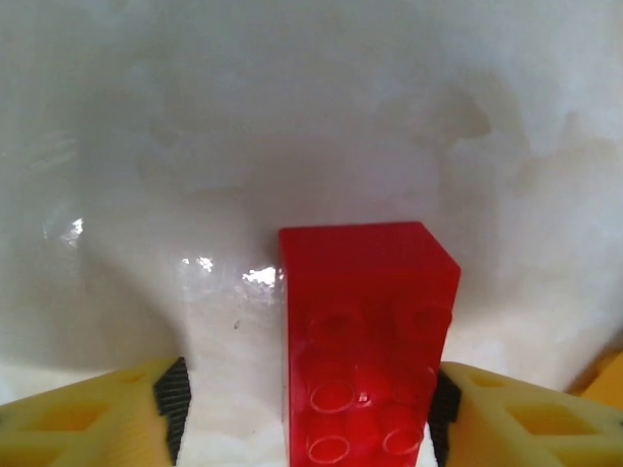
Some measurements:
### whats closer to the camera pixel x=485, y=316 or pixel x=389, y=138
The nearer one is pixel x=389, y=138.

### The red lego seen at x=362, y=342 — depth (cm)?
It's roughly 7.5cm from the lens.

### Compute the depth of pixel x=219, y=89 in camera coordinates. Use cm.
Pixel x=219, y=89 sits about 7.0cm away.

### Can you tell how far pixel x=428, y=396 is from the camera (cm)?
It's 8.4cm away.

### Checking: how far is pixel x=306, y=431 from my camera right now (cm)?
It's roughly 8.4cm from the lens.

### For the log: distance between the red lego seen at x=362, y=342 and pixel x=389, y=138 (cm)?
I'd say 4.0cm.

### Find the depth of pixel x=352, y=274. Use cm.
7.0cm, roughly.

